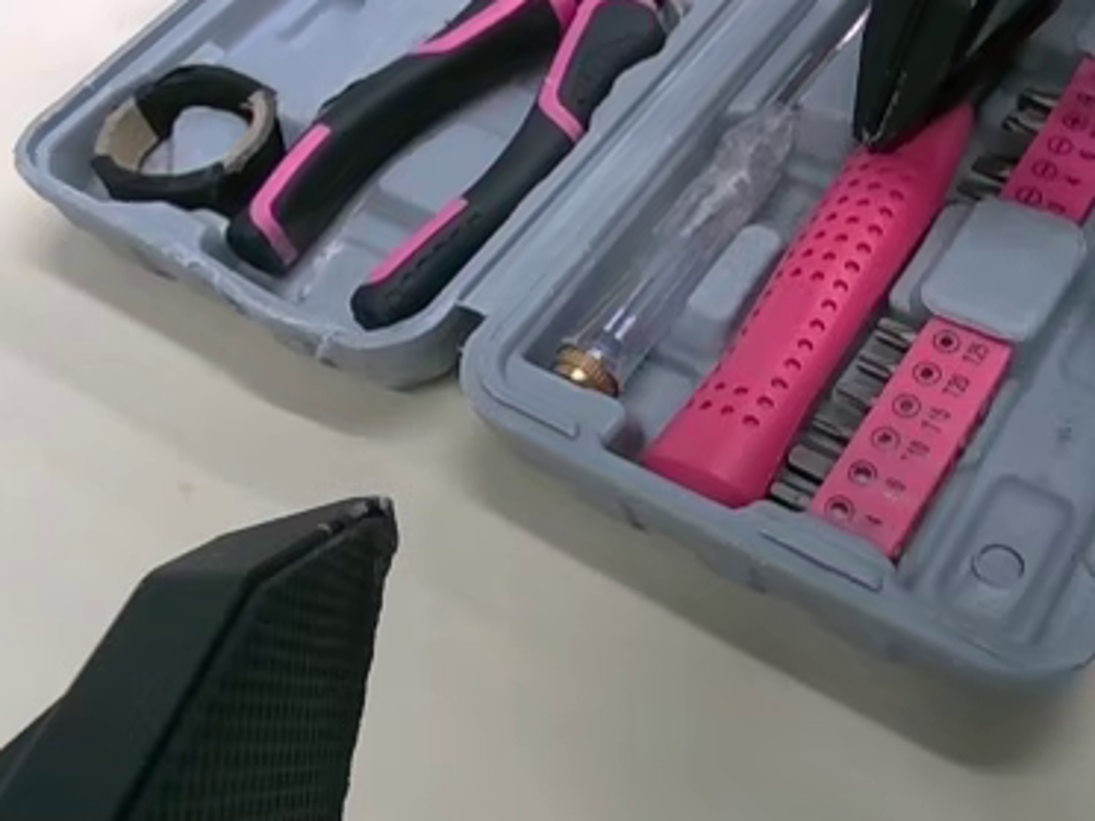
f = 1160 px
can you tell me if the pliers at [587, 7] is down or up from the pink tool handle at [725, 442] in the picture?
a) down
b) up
b)
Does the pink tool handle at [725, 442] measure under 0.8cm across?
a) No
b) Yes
a)
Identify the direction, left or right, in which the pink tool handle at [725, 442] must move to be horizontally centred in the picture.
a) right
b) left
b)
